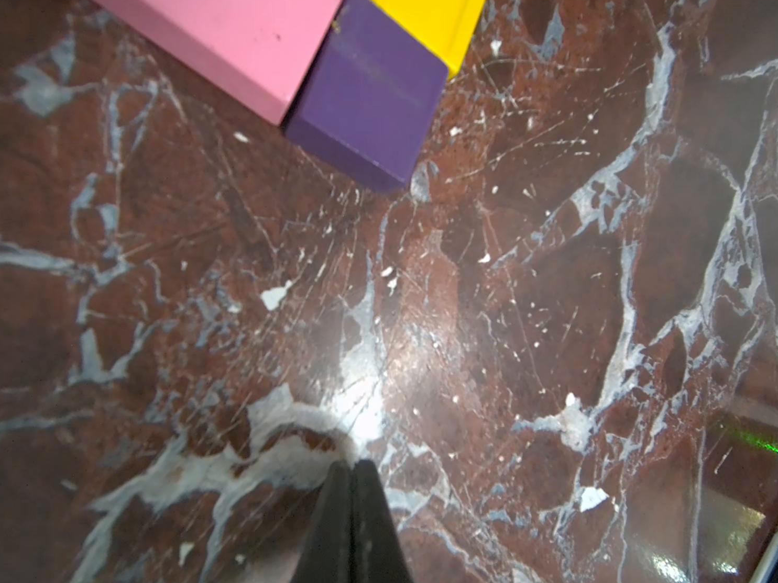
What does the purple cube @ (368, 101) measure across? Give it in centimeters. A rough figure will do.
I'd say 3 centimeters.

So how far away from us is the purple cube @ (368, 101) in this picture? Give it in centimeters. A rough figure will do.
Roughly 8 centimeters.

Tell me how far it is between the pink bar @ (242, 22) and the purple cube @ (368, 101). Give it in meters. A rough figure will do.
That's roughly 0.03 meters.

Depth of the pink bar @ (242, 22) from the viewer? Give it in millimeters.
It's roughly 68 millimeters from the lens.

